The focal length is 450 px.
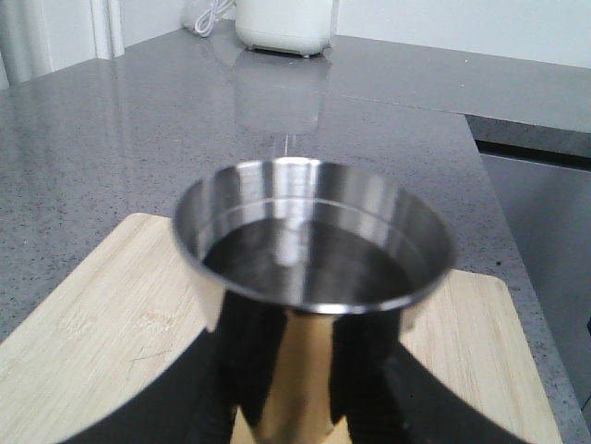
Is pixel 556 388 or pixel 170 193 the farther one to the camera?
pixel 170 193

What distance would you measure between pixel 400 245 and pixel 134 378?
181 millimetres

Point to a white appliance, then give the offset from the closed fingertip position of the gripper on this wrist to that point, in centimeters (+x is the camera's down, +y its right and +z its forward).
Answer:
(283,26), offset (-38.6, -2.4, 79.8)

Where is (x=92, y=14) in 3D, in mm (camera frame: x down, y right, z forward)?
(-310, -334, 755)

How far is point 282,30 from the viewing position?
919 millimetres

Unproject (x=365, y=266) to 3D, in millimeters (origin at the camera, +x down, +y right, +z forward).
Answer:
(13, 15, 96)

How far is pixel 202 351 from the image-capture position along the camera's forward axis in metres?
0.086

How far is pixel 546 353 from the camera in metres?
0.286

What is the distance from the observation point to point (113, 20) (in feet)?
2.598

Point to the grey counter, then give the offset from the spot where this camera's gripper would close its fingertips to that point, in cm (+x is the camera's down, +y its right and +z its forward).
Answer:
(110,140), offset (-10.3, -20.4, 38.8)

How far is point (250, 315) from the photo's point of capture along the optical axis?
0.201 feet

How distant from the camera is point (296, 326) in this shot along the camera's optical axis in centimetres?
5.9

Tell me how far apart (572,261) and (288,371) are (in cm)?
85.5

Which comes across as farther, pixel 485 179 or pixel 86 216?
pixel 485 179

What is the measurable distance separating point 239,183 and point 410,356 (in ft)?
0.153

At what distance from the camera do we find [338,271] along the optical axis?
9.9 cm

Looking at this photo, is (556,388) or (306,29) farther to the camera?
(306,29)

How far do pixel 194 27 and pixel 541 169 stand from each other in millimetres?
774

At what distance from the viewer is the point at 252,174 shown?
91 millimetres
